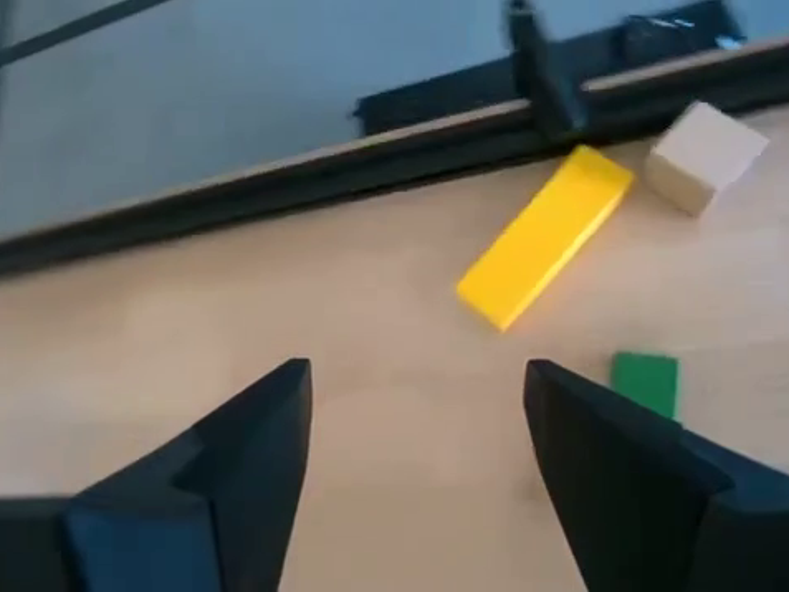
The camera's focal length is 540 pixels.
Q1. Scanning the photo bottom row first and moving up, which gets encountered earlier, the green block seen at (x=645, y=389) or the unpainted tan cube seen at (x=707, y=156)?
(A) the unpainted tan cube
(B) the green block
A1. (B)

Q2. In OpenGL-style texture coordinates with v = 0 at the bottom of the image, which has the smaller v, the green block seen at (x=645, y=389) or the unpainted tan cube seen at (x=707, y=156)?
(A) the unpainted tan cube
(B) the green block
A2. (B)

